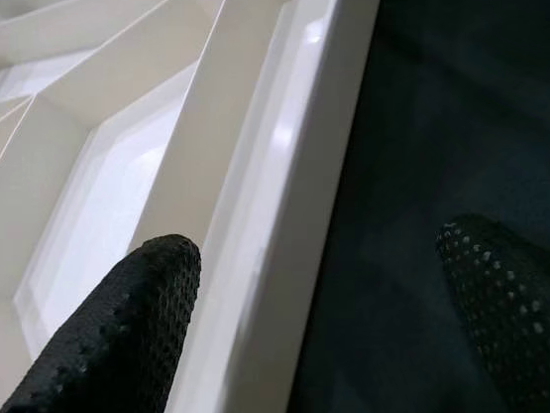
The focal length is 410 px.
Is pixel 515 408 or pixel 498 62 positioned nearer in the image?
pixel 515 408

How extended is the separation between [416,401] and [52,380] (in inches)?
3.25

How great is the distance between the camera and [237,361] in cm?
9.8

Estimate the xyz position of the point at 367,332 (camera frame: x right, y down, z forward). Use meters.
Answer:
(0.026, 0.035, 0.113)

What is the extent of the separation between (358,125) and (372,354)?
83mm

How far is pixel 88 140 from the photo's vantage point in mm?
239

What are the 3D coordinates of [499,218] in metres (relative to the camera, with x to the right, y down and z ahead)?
(0.063, 0.003, 0.109)

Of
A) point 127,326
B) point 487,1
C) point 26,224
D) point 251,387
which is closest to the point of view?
point 127,326

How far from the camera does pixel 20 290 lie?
212 mm

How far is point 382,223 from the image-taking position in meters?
0.13

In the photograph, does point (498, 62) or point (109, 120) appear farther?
point (109, 120)

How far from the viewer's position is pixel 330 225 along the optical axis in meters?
0.14

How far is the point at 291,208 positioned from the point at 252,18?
0.10m

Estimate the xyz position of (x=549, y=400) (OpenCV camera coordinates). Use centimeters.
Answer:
(4.4, 3.1, 6.2)

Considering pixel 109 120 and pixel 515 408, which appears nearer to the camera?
pixel 515 408

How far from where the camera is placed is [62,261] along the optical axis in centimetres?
19.2

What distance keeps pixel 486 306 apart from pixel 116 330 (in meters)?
0.07

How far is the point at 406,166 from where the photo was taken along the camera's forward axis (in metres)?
0.13

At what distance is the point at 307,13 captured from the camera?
0.563ft

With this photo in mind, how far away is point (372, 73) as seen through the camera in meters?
0.16

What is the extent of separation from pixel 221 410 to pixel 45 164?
0.19m

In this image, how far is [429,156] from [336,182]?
0.03 meters

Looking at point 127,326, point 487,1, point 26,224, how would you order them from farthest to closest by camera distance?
point 26,224 → point 487,1 → point 127,326
